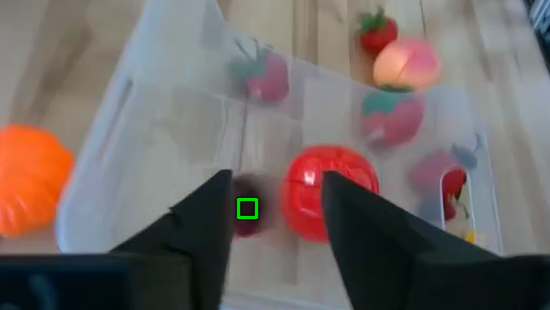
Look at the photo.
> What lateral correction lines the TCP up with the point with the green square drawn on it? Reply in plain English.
It's 0.4 in left.
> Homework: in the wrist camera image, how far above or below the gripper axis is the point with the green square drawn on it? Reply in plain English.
That's 2.6 in down, gripper frame.
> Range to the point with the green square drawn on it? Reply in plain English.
Depth: 8.4 in.
